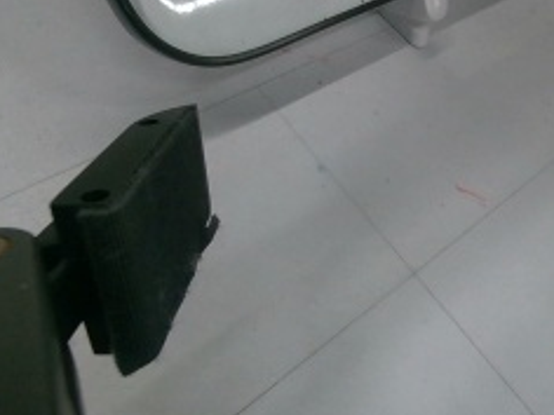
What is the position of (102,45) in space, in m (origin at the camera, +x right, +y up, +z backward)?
(-0.064, 0.061, -0.200)

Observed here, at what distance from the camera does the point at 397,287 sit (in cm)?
16.6

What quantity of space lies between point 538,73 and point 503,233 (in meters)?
0.093

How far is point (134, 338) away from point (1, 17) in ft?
0.548

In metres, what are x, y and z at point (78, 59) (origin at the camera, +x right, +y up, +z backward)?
(-0.070, 0.054, -0.196)

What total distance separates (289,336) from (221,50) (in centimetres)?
9.2

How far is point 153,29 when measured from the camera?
15.4cm

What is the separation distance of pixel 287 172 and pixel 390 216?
4.0 centimetres

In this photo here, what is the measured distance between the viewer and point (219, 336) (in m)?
0.154

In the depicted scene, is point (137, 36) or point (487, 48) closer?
point (137, 36)

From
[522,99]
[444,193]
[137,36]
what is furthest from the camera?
[522,99]

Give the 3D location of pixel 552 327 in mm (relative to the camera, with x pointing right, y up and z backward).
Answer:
(95, -42, -164)

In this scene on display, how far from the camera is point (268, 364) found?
0.497ft

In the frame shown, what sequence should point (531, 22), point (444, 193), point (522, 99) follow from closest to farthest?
point (444, 193) < point (522, 99) < point (531, 22)

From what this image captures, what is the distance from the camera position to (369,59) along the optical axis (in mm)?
212

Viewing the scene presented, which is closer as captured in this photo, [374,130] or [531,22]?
[374,130]

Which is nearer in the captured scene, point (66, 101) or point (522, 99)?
point (66, 101)

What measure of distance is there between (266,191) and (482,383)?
0.094 meters

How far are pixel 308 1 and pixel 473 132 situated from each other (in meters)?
0.085

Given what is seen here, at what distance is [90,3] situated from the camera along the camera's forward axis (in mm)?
210

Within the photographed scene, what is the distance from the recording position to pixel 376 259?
6.69 inches

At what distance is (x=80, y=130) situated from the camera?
18.2cm

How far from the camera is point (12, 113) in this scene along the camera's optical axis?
0.601ft
